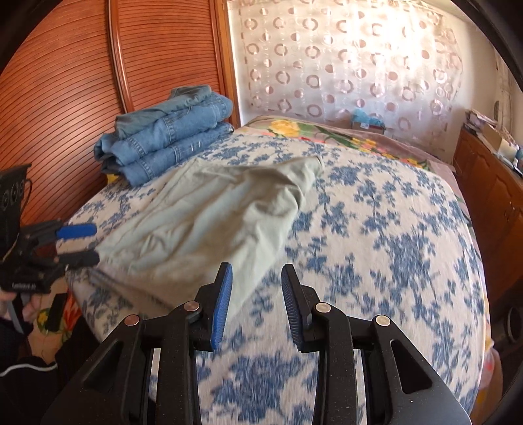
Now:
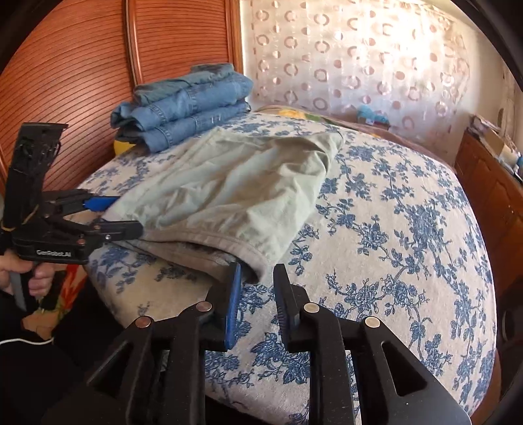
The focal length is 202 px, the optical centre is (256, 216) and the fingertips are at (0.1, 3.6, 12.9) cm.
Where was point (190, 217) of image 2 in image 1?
[157, 268]
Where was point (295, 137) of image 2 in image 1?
[268, 168]
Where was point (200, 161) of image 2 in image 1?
[175, 199]
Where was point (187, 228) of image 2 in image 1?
[153, 280]
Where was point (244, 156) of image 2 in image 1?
[217, 192]
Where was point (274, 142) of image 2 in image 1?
[248, 173]
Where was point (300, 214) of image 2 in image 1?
[260, 266]
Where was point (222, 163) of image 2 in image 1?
[195, 201]
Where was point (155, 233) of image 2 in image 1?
[126, 278]
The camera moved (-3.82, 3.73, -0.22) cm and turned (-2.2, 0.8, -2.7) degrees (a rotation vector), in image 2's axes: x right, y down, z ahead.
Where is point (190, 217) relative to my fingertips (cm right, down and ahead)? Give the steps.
Same point in image 1: (157, 268)
Lens distortion: too large to triangulate
Depth ≈ 16.1 cm
Right of the camera = (x - centre x) × depth / focal length = (190 - 256) × 16.1 / 202 = -5.3 cm
Down from the camera = (y - centre y) × depth / focal length = (217 - 216) × 16.1 / 202 = 0.1 cm
Offset = (right, down, depth) - fingertips = (-5.3, 0.1, 16.1) - (0.1, 3.6, 12.9) = (-5.4, -3.5, 3.2) cm
Between the fingers? no
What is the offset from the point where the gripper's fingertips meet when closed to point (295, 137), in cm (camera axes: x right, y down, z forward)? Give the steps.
Same point in image 1: (268, 168)
Lens distortion: too large to triangulate
Depth ≈ 25.6 cm
Right of the camera ≈ 5.3 cm
Down from the camera ≈ -10.7 cm
Offset = (right, down, depth) - fingertips = (5.3, -10.7, 25.6) - (0.1, 3.6, 12.9) = (5.2, -14.3, 12.7) cm
Between the fingers? no
